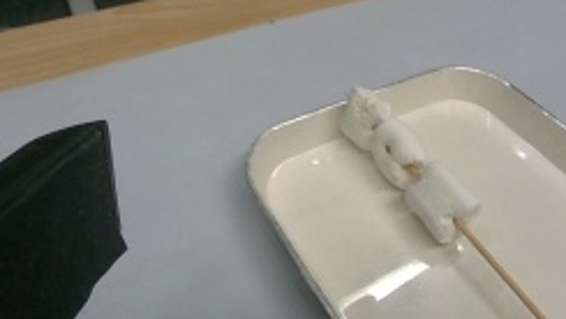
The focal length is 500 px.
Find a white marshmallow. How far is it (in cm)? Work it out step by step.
Pixel: (437, 197)
Edges: (422, 217), (460, 183)
Span in the image = √((460 - 422)² + (217 - 183)²) = 51 px
Actual span ≈ 2.1 cm
Depth = focal length × actual span / span in the image = 500 × 2.1 / 51 = 20.6 cm
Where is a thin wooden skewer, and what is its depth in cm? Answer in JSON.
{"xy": [458, 220], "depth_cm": 20.2}
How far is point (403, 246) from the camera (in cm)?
21.0
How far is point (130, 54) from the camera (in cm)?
33.3
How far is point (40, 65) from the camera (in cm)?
31.9
